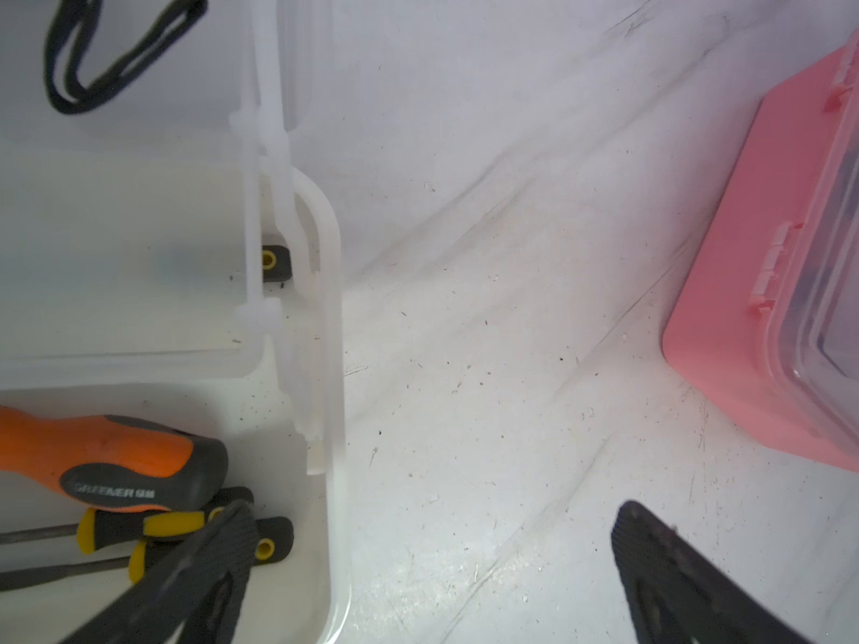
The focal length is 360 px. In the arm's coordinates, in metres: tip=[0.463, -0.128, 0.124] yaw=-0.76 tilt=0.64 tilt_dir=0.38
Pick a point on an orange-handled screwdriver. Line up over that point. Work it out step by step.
Orange-handled screwdriver: at (70, 452)
Where the gripper would land: (383, 438)
Offset right in the image ~ -0.117 m
Offset up in the image ~ 0.008 m, after correcting for the viewing angle (in raw pixels, the point is below the landing spot)
Image right, in the arm's axes = (cos(yaw), sin(yaw)) = (cos(-0.76), sin(-0.76)) = (0.725, -0.689)
Image up, in the arm's axes = (-sin(yaw), cos(yaw)) = (0.689, 0.725)
Move = offset right * image right + offset up * image up = -0.117 * (0.725, -0.689) + 0.008 * (0.689, 0.725) = (-0.079, 0.086) m
Goal = tip + move = (0.463, -0.128) + (-0.079, 0.086) = (0.384, -0.042) m
Length of the move = sqrt((-0.079)**2 + 0.086**2) = 0.117 m
Lined up already (within 0.02 m)? 0.117 >= 0.02, so no
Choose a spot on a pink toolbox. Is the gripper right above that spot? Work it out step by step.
Pink toolbox: at (740, 289)
Where the gripper would land: (383, 438)
Offset right in the image ~ 0.207 m
Offset up in the image ~ 0.078 m
Image right, in the arm's axes = (cos(yaw), sin(yaw)) = (cos(-0.76), sin(-0.76)) = (0.725, -0.689)
Image up, in the arm's axes = (-sin(yaw), cos(yaw)) = (0.689, 0.725)
Move = offset right * image right + offset up * image up = 0.207 * (0.725, -0.689) + 0.078 * (0.689, 0.725) = (0.204, -0.086) m
Goal = tip + move = (0.463, -0.128) + (0.204, -0.086) = (0.667, -0.214) m
Length of the move = sqrt(0.204**2 + (-0.086)**2) = 0.221 m
Lined up (within 0.02 m)? 0.221 >= 0.02, so no
